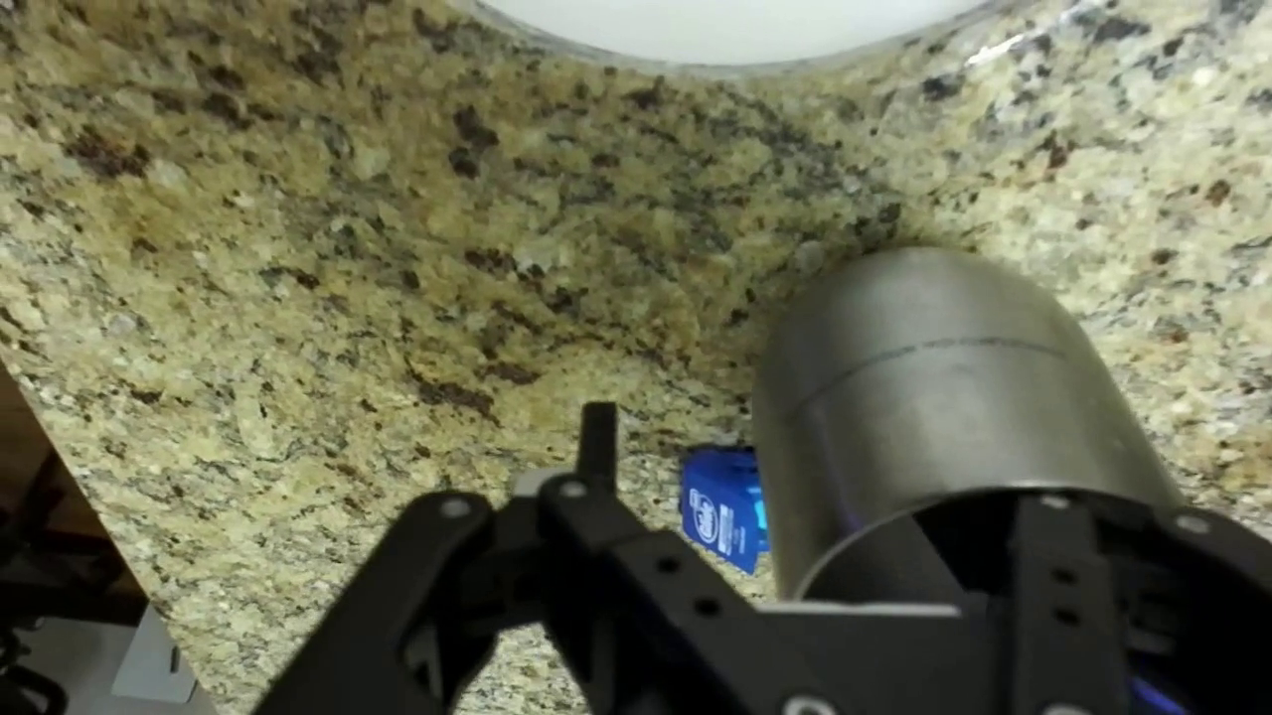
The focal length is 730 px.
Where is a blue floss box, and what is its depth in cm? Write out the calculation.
Position in the image: (716, 510)
Edge pixels: (717, 447), (728, 561)
Size in the image = √((728 - 717)² + (561 - 447)²) = 115 px
True size ≈ 4.2 cm
Depth = focal length × true size / size in the image = 730 × 4.2 / 115 = 26.7 cm
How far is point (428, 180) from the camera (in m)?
0.22
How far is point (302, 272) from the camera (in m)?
0.24
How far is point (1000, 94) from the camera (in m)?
0.19
